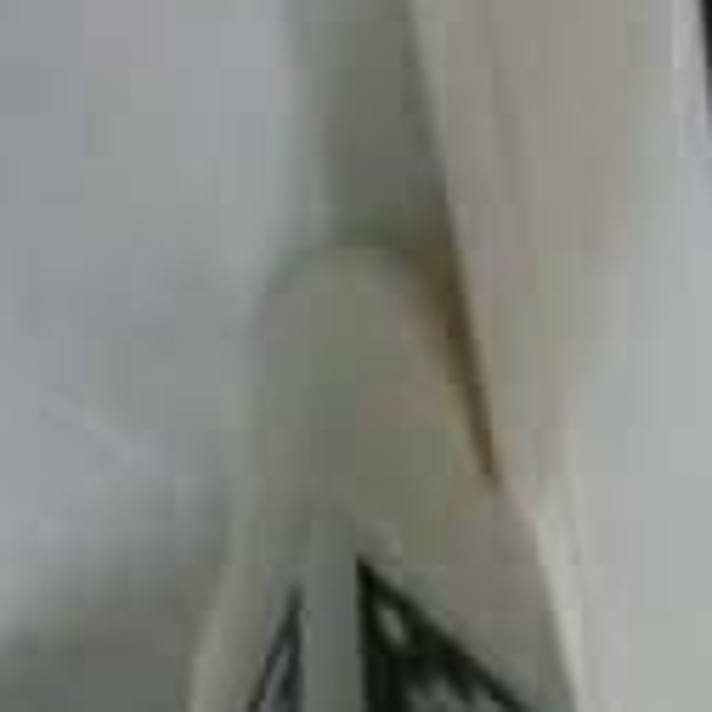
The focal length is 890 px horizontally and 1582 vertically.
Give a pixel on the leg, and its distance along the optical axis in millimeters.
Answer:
[398, 647], 78 millimeters

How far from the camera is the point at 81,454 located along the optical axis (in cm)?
13.0

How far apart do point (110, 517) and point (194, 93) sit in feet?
0.130

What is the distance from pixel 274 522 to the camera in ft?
0.318

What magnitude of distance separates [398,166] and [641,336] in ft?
0.115

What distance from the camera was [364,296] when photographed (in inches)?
4.57

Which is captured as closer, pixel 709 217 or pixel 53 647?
pixel 709 217

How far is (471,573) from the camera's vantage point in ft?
0.303

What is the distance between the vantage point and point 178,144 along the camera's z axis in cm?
12.1

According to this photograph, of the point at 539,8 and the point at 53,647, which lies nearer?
the point at 539,8

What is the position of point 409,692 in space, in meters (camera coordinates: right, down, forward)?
(0.005, 0.016, 0.076)

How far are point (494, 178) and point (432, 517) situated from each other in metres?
0.022

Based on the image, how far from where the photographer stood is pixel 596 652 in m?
0.115

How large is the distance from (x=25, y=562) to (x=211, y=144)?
48mm

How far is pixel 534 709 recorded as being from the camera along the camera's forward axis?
0.087m

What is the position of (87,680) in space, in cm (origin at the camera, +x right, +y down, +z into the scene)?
(-4.3, 2.9, 13.9)

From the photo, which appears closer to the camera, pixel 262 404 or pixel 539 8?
pixel 539 8

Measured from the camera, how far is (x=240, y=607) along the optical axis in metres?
0.098
